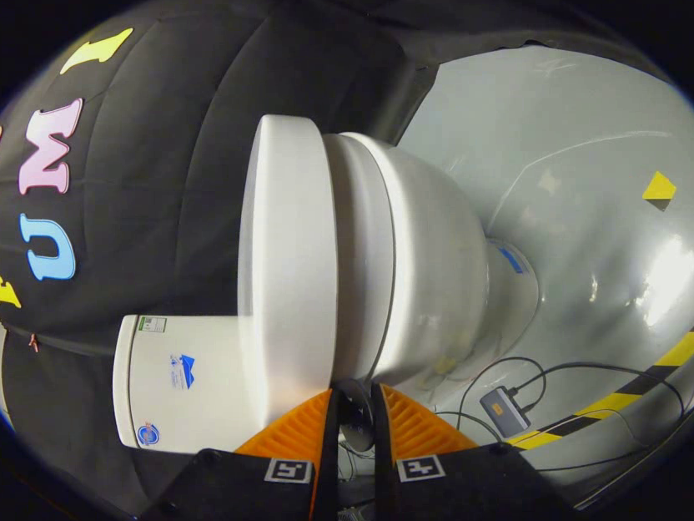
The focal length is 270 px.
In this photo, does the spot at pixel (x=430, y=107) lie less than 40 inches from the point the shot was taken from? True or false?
true

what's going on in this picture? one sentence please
a gripper with orange fingers is right up against a white toilet, in a sideways view with a black curtain and a shiny grey floor around it.

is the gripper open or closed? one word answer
closed

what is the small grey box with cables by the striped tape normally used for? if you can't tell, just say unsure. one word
unsure

